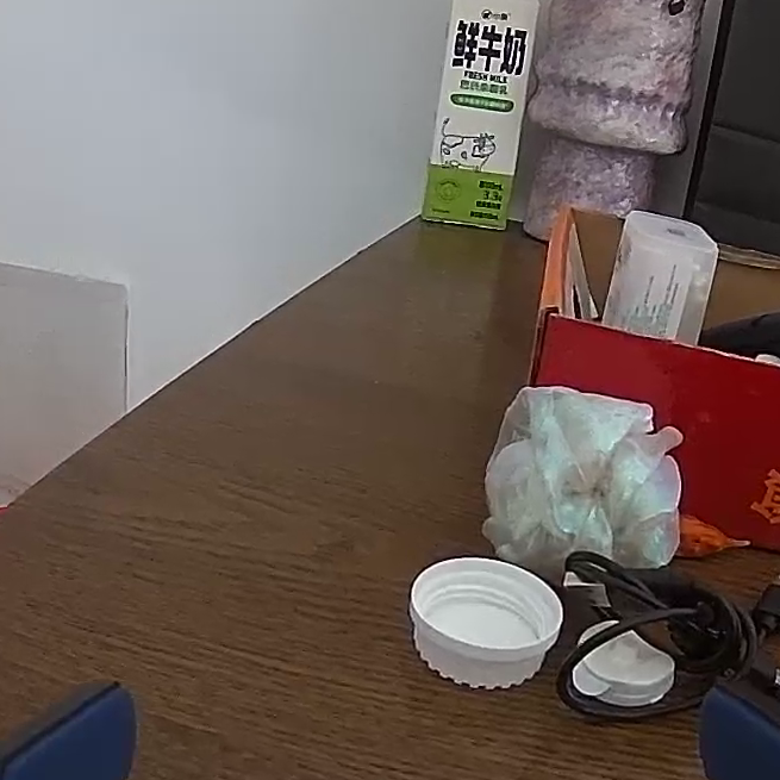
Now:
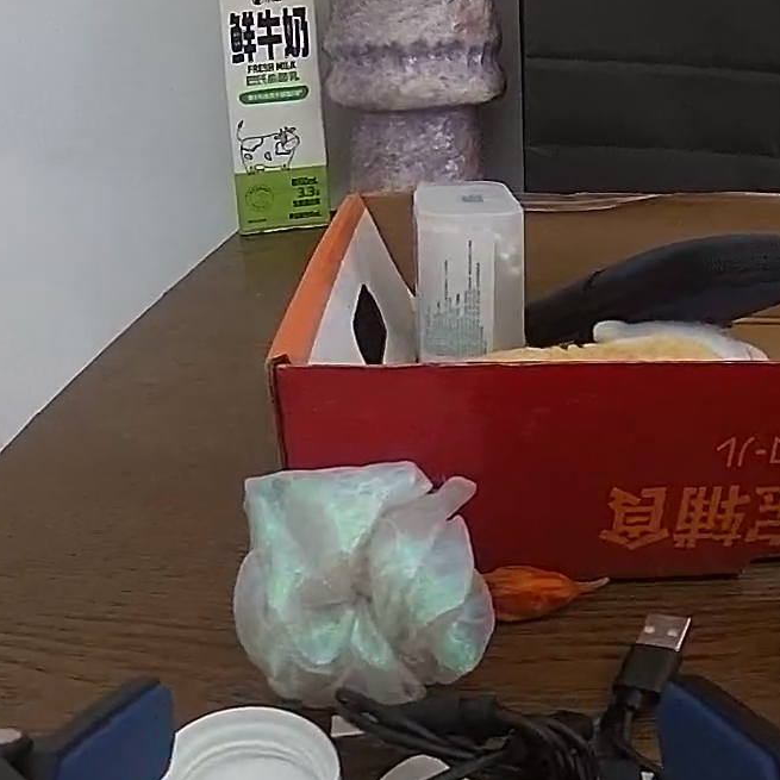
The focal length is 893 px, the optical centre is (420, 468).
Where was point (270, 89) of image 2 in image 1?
[480, 97]
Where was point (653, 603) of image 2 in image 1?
[778, 568]
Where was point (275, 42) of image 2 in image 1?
[494, 56]
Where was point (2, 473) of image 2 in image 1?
[230, 360]
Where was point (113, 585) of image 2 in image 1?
[345, 464]
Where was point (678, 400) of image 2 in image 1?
out of view
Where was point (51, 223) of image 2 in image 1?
[236, 167]
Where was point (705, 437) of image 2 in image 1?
out of view
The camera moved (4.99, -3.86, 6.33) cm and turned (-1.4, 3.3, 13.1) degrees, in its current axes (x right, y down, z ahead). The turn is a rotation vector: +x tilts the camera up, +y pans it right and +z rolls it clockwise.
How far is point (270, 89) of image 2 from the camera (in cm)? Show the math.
Match in image 1: (480, 97)
Lens distortion: too large to triangulate
Depth by eye ≈ 62.3 cm
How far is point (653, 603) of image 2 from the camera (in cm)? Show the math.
Match in image 1: (778, 568)
Lens distortion: too large to triangulate
Depth by eye ≈ 25.1 cm
